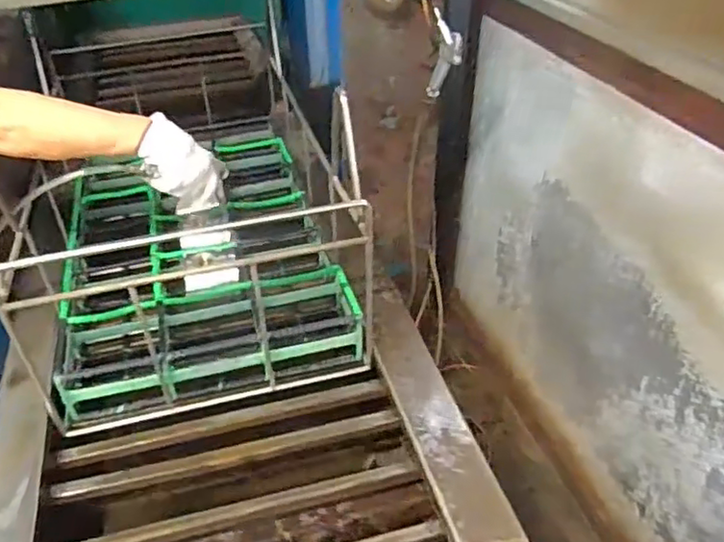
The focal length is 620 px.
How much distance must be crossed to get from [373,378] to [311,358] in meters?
0.106

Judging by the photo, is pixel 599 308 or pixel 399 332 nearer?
pixel 399 332

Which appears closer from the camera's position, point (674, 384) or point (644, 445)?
point (674, 384)

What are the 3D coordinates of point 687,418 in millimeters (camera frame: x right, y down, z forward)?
(586, 268, 1170)

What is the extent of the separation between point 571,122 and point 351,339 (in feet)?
2.317

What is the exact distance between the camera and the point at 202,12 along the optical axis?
1.539 meters

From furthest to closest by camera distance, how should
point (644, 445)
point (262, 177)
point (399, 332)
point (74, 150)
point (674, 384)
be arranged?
point (262, 177), point (644, 445), point (674, 384), point (399, 332), point (74, 150)

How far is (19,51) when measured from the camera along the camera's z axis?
1236 millimetres

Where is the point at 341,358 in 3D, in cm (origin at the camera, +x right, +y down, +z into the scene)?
(-3.5, 14.5, 101.4)

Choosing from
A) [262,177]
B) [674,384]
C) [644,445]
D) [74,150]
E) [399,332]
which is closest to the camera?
[74,150]

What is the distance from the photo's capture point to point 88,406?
0.939m

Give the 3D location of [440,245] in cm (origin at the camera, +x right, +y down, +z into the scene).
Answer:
(25.3, -8.2, 205.1)

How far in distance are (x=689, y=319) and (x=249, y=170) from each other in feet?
3.187

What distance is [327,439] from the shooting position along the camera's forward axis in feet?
3.300

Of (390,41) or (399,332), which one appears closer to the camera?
(399,332)

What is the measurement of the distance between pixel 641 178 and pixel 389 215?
0.562 metres

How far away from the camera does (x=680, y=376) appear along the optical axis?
1.175 metres

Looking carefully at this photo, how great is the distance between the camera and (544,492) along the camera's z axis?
5.641ft

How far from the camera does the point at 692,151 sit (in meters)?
1.051

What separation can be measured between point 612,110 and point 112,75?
3.977 feet

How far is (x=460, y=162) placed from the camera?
6.230ft

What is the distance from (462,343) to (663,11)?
3.578ft

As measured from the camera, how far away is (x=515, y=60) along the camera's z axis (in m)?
1.500
